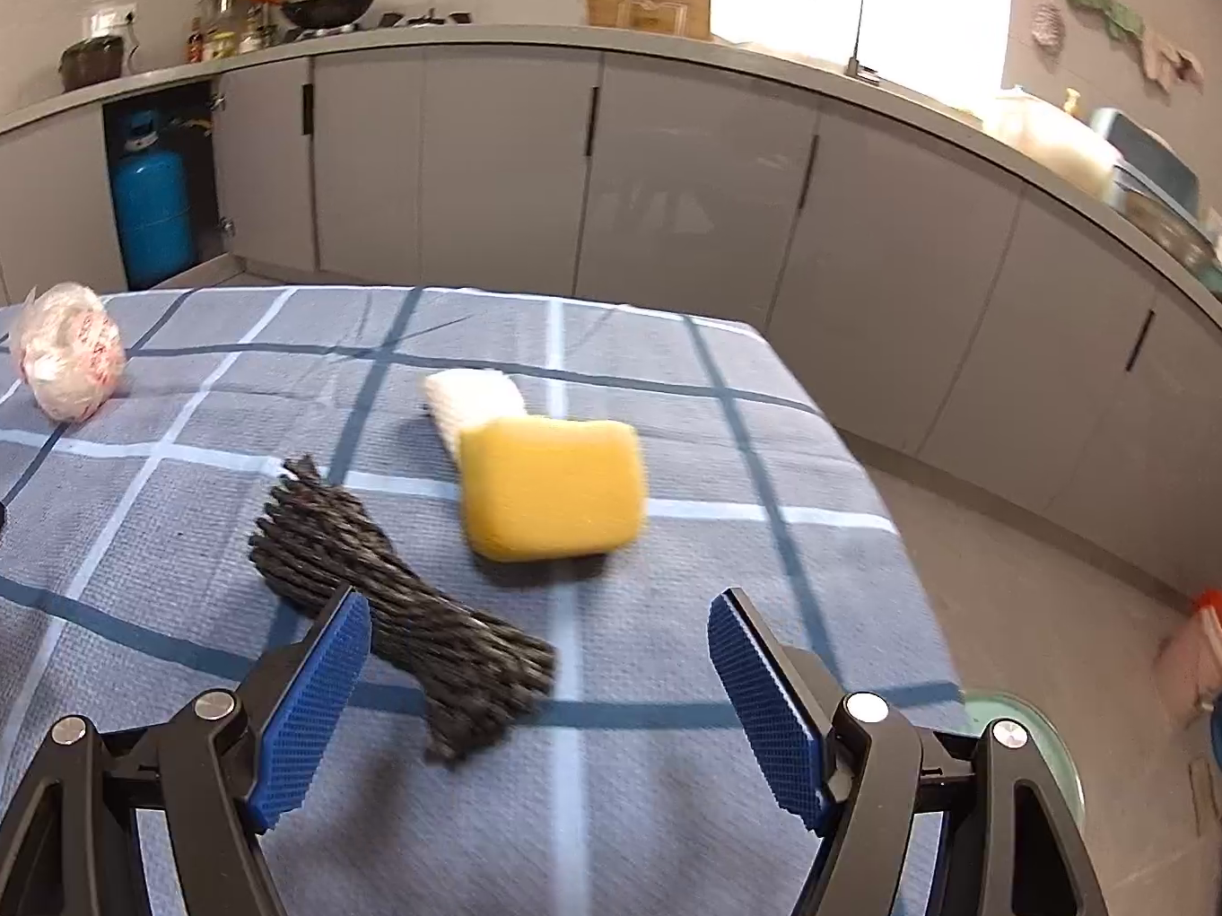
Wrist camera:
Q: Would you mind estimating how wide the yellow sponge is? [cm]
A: About 7.4 cm
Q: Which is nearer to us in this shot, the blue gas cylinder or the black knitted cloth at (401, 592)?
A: The black knitted cloth
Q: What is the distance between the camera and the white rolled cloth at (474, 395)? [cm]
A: About 27.4 cm
